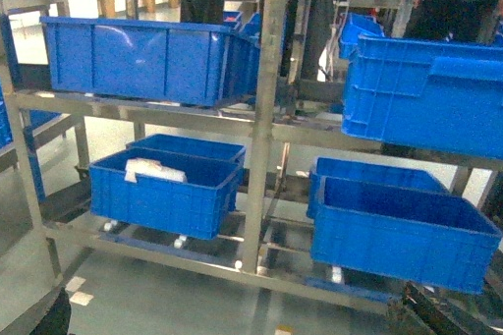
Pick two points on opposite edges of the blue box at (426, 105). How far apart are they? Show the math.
Actual span ≈ 16.3 cm
Endpoints: (422, 146), (433, 43)
Apparent span = √((433 − 422)² + (146 − 43)²) = 104 px
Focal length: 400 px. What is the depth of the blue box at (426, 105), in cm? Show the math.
Depth = focal length × actual span ÷ apparent span = 400 × 16.3 ÷ 104 = 62.7 cm
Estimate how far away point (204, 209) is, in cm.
114.3
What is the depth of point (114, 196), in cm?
122.4
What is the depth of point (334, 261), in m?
1.09
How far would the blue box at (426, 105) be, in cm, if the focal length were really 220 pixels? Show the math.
Depth = focal length × actual span ÷ apparent span = 220 × 16.3 ÷ 104 = 34.5 cm
